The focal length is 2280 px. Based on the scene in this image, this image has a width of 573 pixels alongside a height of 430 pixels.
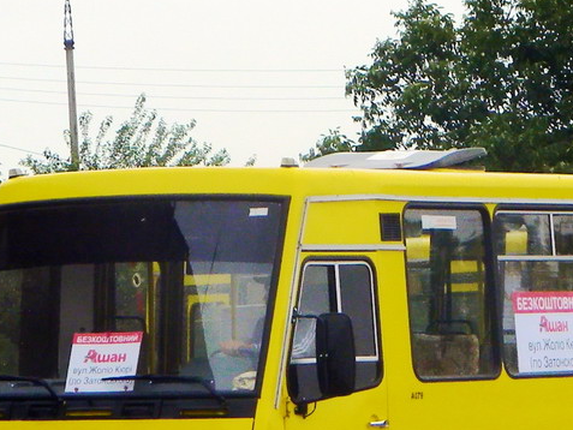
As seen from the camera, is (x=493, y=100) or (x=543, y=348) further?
(x=493, y=100)

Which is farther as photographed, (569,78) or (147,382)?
(569,78)

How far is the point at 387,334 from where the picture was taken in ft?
39.8

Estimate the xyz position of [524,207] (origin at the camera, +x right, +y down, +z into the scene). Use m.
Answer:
(1.39, -0.05, 13.24)

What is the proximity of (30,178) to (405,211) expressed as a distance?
206 cm

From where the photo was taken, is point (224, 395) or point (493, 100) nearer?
point (224, 395)

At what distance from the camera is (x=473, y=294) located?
42.0 feet

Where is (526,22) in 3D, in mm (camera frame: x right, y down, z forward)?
(6910, -5550, 65545)

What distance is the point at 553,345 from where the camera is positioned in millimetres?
13273

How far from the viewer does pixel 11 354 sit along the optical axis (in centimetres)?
1216

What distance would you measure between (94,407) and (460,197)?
2.51 m

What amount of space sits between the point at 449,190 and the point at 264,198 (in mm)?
1403

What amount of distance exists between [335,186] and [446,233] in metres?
0.95

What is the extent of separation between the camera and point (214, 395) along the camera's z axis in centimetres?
1141

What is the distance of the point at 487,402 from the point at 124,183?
2.39 metres

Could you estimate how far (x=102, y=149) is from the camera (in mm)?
55349

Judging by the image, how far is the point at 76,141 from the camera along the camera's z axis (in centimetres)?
5385

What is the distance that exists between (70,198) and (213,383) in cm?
147

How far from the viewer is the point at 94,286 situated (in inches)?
470

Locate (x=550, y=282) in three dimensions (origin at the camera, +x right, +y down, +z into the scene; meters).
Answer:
(1.56, 0.40, 13.40)

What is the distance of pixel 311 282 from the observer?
11796mm
